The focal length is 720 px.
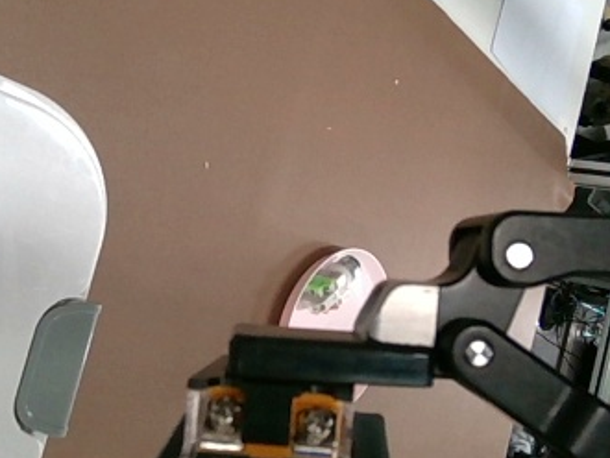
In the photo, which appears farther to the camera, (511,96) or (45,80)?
(511,96)

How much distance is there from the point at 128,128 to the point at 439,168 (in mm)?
474

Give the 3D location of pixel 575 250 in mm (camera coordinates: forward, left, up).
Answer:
(142, -54, -4)

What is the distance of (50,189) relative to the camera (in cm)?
32.0

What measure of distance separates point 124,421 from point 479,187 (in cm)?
60.8

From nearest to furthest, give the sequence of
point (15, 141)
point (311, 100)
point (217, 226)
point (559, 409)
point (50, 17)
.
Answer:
1. point (559, 409)
2. point (15, 141)
3. point (50, 17)
4. point (217, 226)
5. point (311, 100)

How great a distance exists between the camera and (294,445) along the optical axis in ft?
0.410

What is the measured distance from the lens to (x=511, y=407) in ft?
0.458

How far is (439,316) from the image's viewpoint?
5.60 inches

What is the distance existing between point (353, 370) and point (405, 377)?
11mm

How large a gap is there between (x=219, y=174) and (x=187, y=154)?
4.0cm

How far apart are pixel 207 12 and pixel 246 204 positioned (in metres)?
0.169

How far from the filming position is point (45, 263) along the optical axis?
0.323 metres

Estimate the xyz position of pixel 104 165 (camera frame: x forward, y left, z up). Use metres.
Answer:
(0.519, 0.144, 0.046)

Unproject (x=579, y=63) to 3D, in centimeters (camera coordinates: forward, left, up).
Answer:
(124.3, -48.5, 29.3)

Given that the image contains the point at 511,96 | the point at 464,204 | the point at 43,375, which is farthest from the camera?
the point at 511,96

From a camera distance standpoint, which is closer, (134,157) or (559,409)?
(559,409)

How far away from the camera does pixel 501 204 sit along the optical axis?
1056 mm

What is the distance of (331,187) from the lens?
0.732 m

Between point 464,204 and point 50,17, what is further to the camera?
point 464,204

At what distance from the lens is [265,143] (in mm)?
646

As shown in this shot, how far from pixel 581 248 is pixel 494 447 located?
1.148 meters

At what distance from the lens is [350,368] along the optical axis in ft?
0.441
